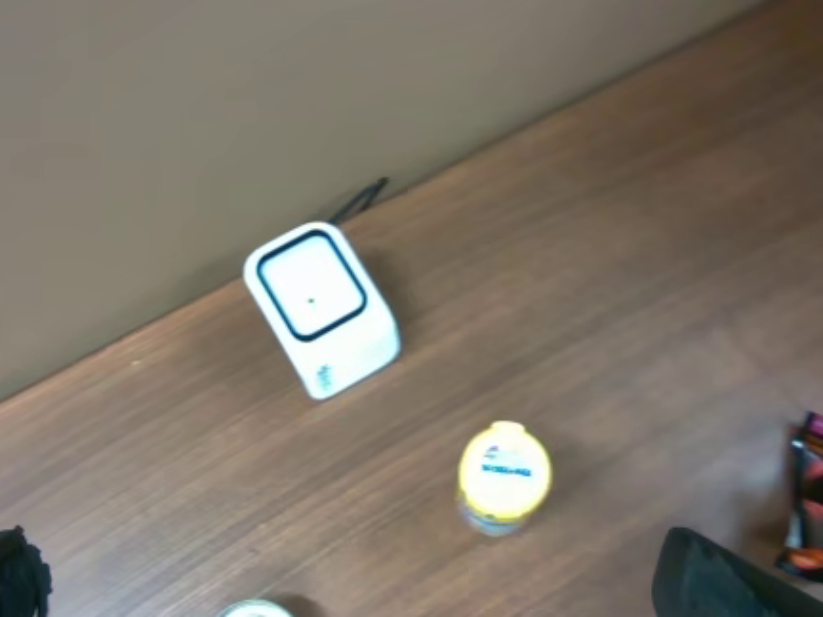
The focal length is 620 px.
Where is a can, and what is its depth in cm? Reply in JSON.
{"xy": [505, 475], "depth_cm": 39.9}
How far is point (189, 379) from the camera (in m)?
0.57
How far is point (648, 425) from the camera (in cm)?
49.5
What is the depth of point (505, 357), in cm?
54.1
